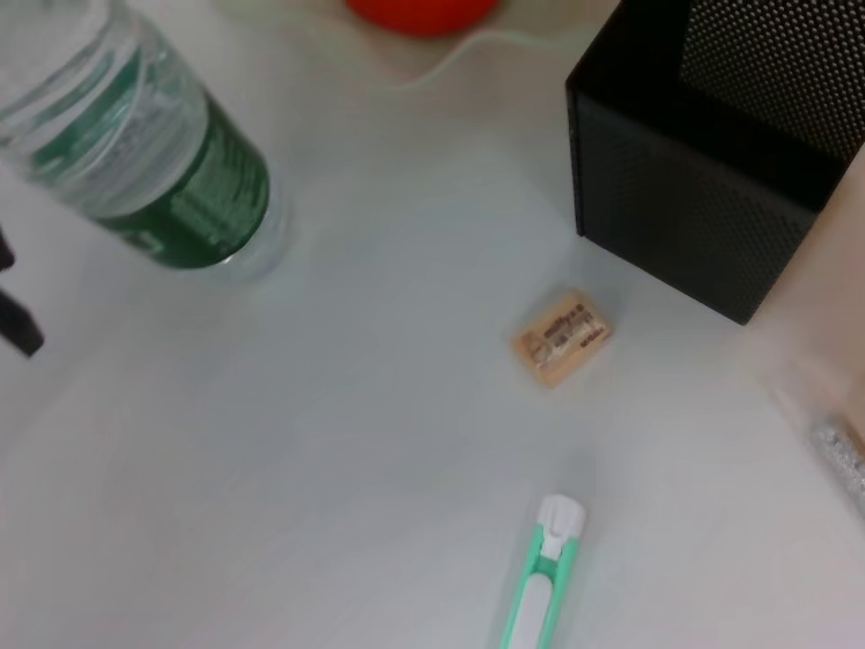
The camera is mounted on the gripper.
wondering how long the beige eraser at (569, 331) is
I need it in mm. Around 33 mm long.
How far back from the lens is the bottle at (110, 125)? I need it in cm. Roughly 23.8 cm from the viewpoint.
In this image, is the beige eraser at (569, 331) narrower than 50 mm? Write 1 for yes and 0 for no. 1
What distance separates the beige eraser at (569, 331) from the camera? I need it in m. Approximately 0.299 m.
